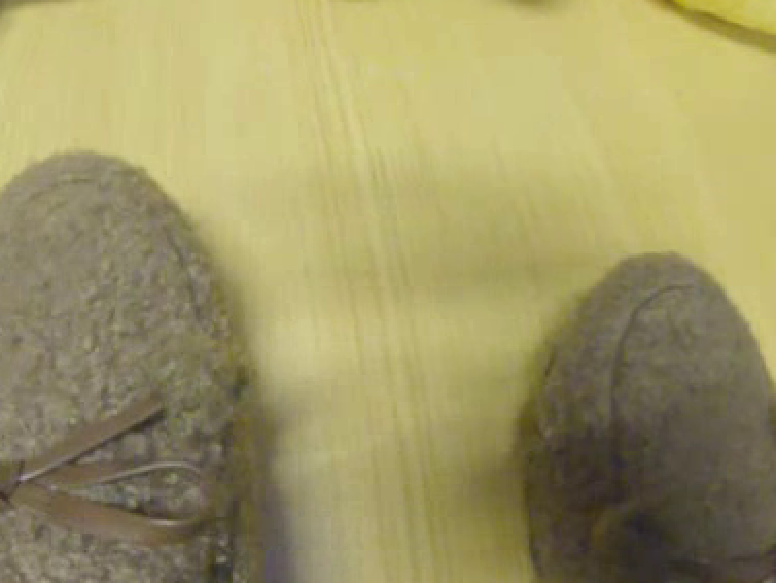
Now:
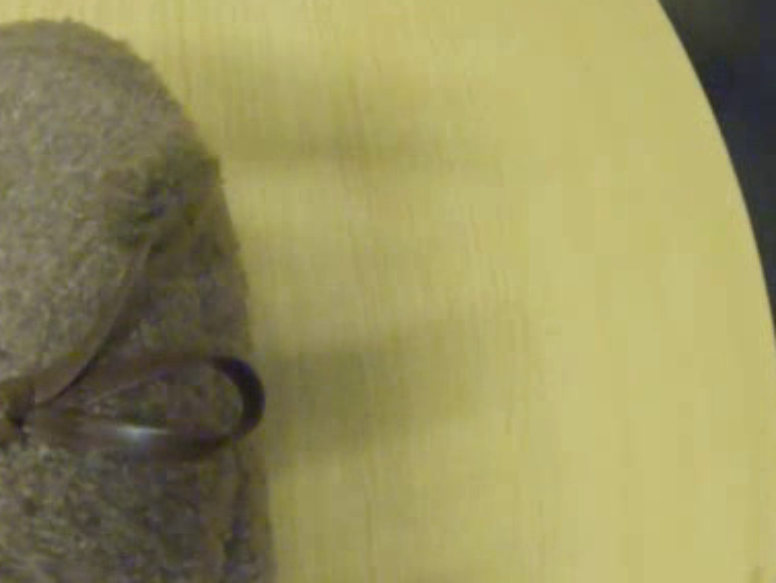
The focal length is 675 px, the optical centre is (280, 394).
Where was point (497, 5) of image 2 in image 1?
out of view
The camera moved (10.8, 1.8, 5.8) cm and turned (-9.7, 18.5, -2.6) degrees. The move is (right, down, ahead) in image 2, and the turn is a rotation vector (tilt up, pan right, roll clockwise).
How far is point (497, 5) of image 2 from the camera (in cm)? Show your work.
In image 1: out of view, so can't triangulate
Depth by eye ≈ 24.2 cm
